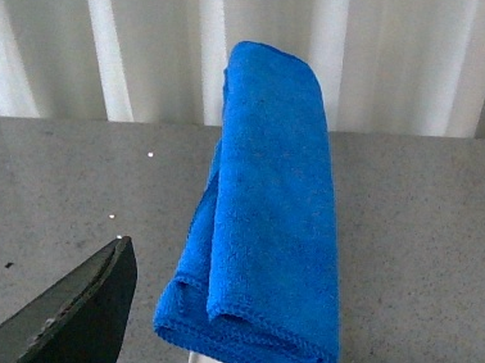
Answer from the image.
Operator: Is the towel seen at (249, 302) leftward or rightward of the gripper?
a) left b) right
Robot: a) left
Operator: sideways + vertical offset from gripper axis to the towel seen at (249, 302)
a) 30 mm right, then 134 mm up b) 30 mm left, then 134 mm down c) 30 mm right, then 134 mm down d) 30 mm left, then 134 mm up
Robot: b) 30 mm left, then 134 mm down
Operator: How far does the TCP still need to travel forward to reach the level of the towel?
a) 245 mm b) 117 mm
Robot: b) 117 mm
